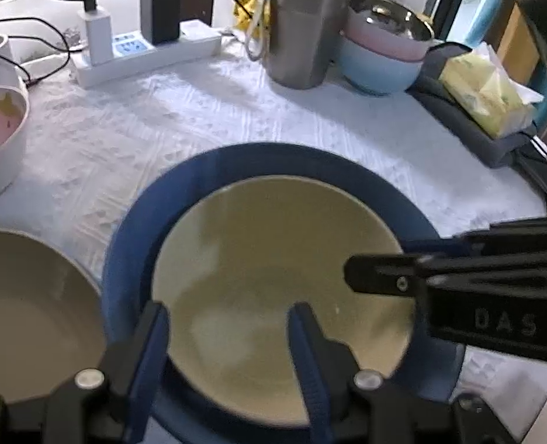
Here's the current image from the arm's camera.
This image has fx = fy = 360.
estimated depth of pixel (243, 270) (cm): 18
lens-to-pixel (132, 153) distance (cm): 29
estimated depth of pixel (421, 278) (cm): 12
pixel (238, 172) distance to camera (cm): 19
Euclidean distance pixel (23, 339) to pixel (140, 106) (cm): 25
